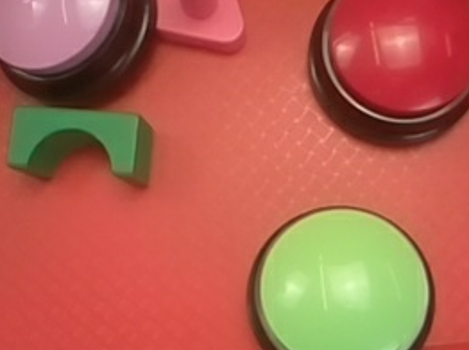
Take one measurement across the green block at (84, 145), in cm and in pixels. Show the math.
True size: about 6.3 cm
Edge pixels: (11, 140), (150, 150)
Size in pixels = sqrt((150 - 11)^2 + (150 - 140)^2) = 139 px
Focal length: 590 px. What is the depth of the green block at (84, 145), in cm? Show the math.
Depth = focal length * true size / size in pixels = 590 * 6.3 / 139 = 26.7 cm
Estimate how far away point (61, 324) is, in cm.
28.9
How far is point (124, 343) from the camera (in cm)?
28.9
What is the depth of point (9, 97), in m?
0.297
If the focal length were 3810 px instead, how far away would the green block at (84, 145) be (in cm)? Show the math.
Depth = focal length * true size / size in pixels = 3810 * 6.3 / 139 = 172.7 cm
